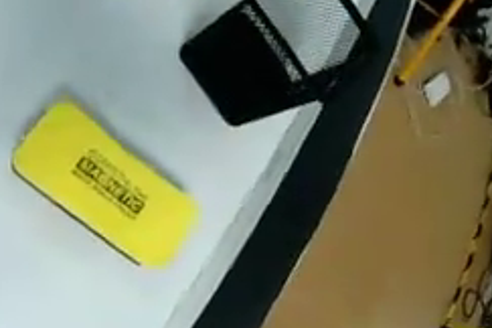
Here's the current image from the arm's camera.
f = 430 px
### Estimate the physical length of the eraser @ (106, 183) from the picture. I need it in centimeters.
11.3 centimeters

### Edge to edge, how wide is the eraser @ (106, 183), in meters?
0.051 meters

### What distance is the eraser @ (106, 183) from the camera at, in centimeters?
23.9 centimeters

